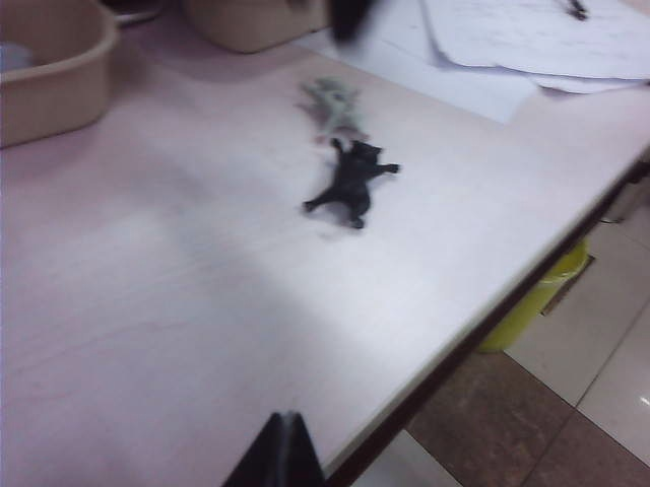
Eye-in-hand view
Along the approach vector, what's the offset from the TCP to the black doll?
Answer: 0.176 m
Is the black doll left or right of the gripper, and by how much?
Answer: right by 0.021 m
